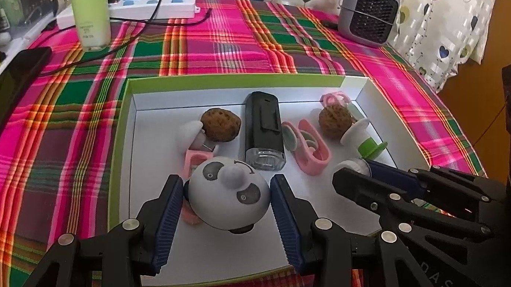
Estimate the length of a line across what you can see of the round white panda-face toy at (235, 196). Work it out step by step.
True size: about 4.3 cm
Endpoints: (188, 186), (268, 203)
Size in pixels = sqrt((268 - 188)^2 + (203 - 186)^2) = 82 px
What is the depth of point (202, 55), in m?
0.262
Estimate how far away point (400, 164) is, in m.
0.171
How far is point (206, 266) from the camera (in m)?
0.116
